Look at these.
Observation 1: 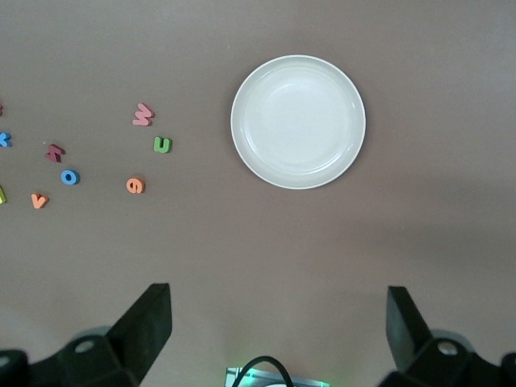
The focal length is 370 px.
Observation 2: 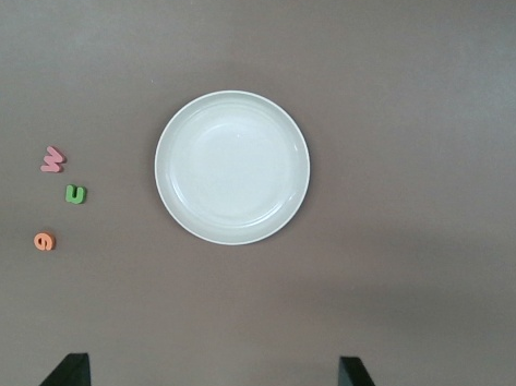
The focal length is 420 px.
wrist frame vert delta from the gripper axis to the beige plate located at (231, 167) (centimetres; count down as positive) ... -7
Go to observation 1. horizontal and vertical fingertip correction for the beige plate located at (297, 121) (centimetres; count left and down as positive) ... (0, -7)
